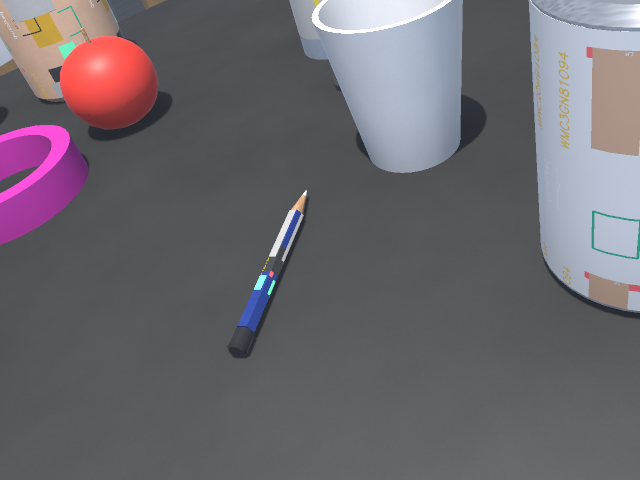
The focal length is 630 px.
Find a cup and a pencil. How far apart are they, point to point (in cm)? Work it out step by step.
Cup: at (398, 75), depth ≈ 27.3 cm
Pencil: at (266, 282), depth ≈ 26.9 cm
Offset in the image plane ≈ 10.6 cm
Depth offset = 27.3 − 26.9 = 0.4 cm
Distance = √(offset in the image plane² + depth offset²) = √(10.6² + 0.4²) = 10.6 cm
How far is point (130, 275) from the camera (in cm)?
31.1
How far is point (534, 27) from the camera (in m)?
0.18
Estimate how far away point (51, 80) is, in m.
0.49
